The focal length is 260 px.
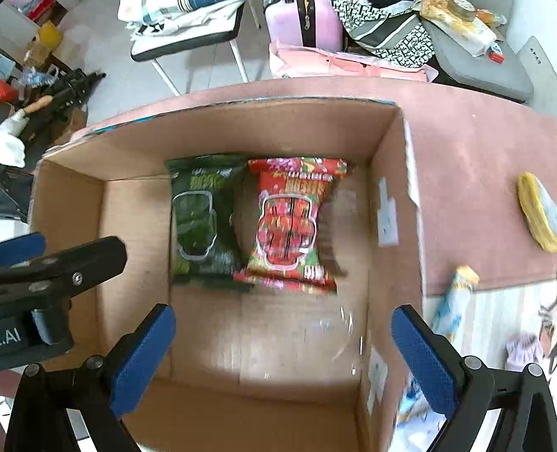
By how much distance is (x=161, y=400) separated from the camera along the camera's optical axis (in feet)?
0.65

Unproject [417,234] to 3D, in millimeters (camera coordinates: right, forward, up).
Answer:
(74, 124, -4)

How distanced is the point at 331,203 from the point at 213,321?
162 mm

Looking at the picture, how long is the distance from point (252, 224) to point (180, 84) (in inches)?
49.72

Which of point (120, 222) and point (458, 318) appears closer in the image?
point (458, 318)

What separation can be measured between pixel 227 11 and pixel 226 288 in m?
0.86

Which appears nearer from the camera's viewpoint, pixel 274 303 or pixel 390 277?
pixel 390 277

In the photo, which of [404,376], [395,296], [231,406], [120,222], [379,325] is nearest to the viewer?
[404,376]

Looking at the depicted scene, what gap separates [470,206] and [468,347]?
0.15m

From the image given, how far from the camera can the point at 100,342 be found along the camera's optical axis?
25.8cm

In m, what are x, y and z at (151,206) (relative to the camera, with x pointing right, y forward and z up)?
(-0.142, 0.265, 0.022)

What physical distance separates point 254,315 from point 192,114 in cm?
18.2

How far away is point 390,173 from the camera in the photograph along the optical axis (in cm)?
16.3

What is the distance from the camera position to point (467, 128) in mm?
225

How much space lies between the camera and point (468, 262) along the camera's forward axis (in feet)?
0.70

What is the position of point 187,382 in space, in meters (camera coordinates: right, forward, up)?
(-0.102, 0.237, -0.173)

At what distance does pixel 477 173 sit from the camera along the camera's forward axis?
22.0 centimetres

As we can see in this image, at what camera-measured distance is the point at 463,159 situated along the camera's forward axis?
0.735 feet

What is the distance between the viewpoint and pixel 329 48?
0.68 m

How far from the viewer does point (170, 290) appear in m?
0.25

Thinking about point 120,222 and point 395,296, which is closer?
point 395,296

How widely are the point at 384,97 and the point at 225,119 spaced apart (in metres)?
0.19

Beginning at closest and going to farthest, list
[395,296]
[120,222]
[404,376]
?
[404,376], [395,296], [120,222]
